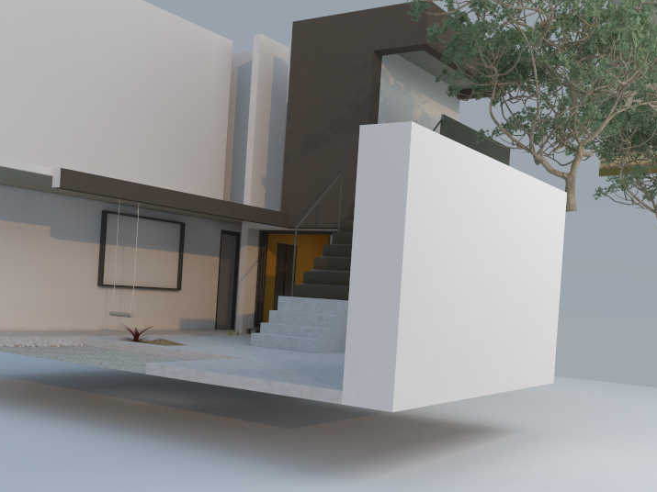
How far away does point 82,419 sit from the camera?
8.76 meters

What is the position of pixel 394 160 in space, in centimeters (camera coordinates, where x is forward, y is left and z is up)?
(671, -54, 70)

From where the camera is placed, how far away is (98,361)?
8991 millimetres

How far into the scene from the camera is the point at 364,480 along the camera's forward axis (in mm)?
6788

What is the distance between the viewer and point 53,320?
12.9 meters

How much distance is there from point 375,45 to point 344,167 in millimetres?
2120

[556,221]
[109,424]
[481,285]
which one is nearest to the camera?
[481,285]

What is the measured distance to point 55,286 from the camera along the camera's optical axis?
1291 cm

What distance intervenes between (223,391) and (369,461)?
4.82 meters

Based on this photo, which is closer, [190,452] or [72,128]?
[190,452]

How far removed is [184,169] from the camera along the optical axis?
50.5 ft

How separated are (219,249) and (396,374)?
1014 centimetres

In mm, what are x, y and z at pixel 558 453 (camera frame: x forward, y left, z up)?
(8700, -2478, -2244)

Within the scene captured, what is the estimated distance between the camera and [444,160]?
719 centimetres

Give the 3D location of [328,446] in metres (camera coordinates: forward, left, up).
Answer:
(8.21, 0.00, -2.06)

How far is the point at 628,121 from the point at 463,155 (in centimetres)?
1008

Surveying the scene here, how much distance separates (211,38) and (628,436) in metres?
10.5

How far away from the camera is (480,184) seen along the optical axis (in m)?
7.88

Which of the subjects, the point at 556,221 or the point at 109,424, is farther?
the point at 556,221

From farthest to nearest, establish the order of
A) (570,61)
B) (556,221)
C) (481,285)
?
(570,61), (556,221), (481,285)

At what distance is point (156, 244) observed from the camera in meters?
14.8

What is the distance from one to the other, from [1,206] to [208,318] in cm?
510

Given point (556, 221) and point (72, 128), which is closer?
point (556, 221)
